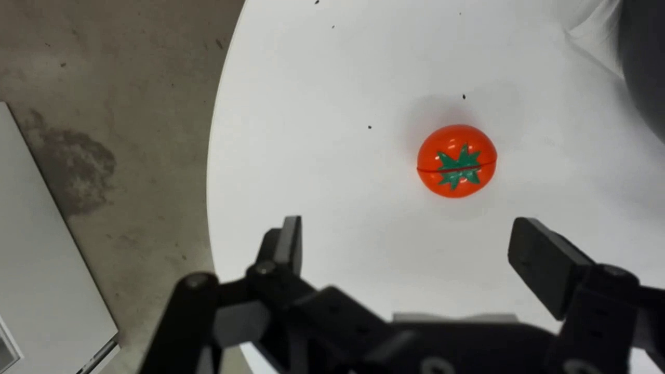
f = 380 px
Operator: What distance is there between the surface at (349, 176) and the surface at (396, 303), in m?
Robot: 0.143 metres.
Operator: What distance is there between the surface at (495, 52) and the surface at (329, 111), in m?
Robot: 0.144 metres.
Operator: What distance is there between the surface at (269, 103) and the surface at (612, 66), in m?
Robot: 0.273 metres.
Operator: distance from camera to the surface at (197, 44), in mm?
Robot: 1154 millimetres.
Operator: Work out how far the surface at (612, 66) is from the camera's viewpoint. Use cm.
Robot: 28.2 centimetres.
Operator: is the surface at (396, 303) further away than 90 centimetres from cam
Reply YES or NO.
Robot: NO.
